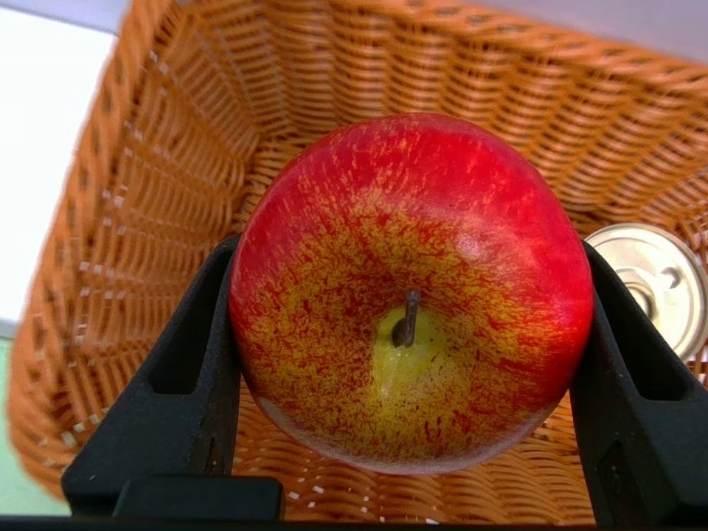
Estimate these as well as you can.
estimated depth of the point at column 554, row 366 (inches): 3
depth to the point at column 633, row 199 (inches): 9
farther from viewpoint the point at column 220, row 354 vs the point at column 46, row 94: point at column 46, row 94
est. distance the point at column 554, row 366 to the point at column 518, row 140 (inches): 6
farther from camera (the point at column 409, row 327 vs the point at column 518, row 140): point at column 518, row 140
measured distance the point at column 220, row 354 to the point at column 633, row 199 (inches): 9
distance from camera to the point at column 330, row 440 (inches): 4
